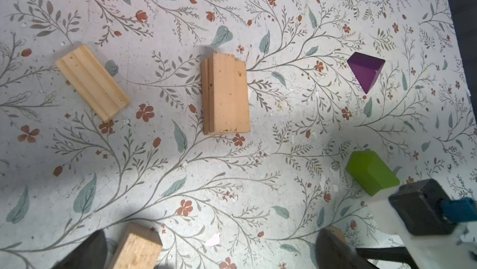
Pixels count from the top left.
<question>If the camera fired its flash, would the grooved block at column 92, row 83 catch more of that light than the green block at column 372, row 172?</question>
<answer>yes</answer>
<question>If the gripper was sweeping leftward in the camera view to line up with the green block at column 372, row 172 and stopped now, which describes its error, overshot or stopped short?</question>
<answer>overshot</answer>
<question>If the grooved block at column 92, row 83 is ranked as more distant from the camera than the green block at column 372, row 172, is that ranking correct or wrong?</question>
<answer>wrong</answer>
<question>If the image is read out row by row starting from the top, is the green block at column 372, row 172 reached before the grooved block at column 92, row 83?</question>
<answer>no</answer>
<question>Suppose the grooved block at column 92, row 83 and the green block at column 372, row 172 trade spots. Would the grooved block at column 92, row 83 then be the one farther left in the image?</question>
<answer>no</answer>
